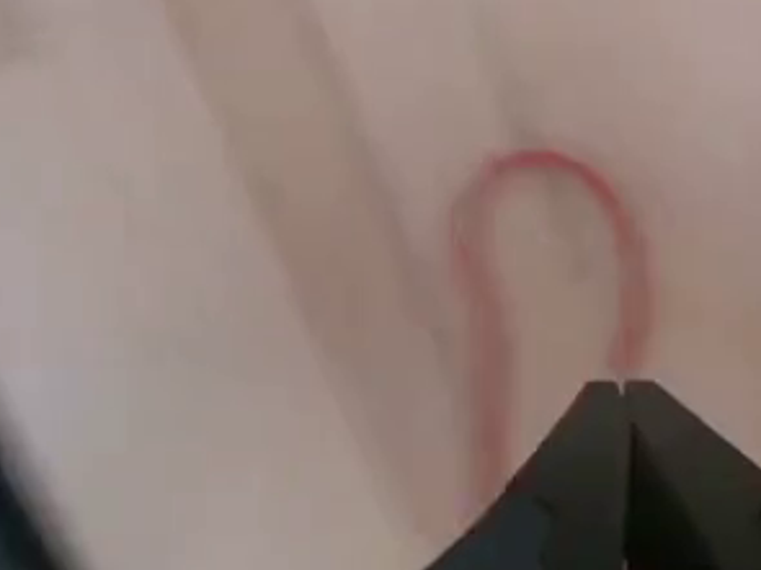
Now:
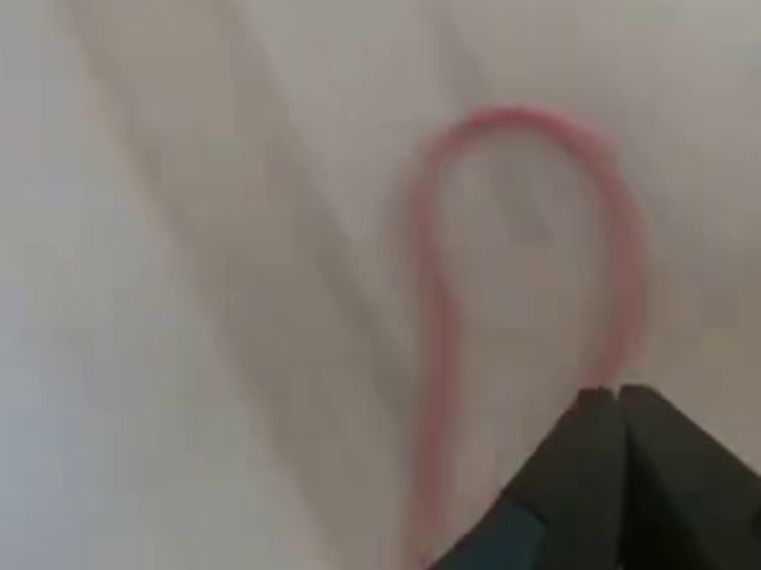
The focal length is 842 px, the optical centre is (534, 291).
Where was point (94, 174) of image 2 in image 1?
[205, 193]
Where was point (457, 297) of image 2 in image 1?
[500, 302]
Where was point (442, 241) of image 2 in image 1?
[488, 256]
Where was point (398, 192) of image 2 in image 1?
[454, 216]
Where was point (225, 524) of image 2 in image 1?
[305, 478]
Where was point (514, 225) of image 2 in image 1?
[548, 245]
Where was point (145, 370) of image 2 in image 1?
[243, 352]
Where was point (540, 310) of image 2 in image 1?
[566, 314]
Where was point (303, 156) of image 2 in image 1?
[377, 184]
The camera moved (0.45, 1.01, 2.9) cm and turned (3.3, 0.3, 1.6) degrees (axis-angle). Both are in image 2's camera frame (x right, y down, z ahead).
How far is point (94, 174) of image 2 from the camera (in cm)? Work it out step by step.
Same point in image 1: (205, 193)
Lens distortion: small
With the camera's turn undone = (205, 193) rotated by (-3.3, -0.3, -1.6) degrees = (200, 251)
Shift in x = 200 - 94 = 106 px
Pixels from centre = 200 - 534 = -334 px
Depth = (focal length * move right - pixels from centre * move ahead) / shift = (842 * 0.45 - (-334) * 2.9) / 106 = (378.9 - (-968.6)) / 106 = 1347.5 / 106 = 12.7 cm
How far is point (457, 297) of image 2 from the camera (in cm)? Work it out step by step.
Same point in image 1: (500, 302)
Lens distortion: small
With the camera's turn undone = (500, 302) rotated by (-3.3, -0.3, -1.6) degrees = (496, 352)
Shift in y = 352 - 297 = 55 px
Pixels from centre = 352 - 291 = 61 px
Depth = (focal length * move down - pixels from centre * move ahead) / shift = (842 * 1.01 - 61 * 2.9) / 55 = (850.42 - 176.9) / 55 = 673.52 / 55 = 12.2 cm
